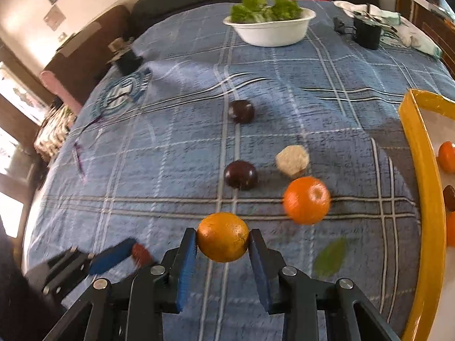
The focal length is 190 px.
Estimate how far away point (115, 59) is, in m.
0.326
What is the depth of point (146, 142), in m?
0.239
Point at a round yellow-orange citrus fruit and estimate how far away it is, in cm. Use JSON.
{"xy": [222, 236], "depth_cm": 10.8}
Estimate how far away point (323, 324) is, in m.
0.106
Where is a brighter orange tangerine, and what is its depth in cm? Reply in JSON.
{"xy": [306, 200], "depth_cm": 12.9}
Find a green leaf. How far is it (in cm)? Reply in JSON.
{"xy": [330, 257], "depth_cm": 13.0}
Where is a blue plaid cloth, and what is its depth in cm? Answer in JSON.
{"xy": [173, 161], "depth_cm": 21.2}
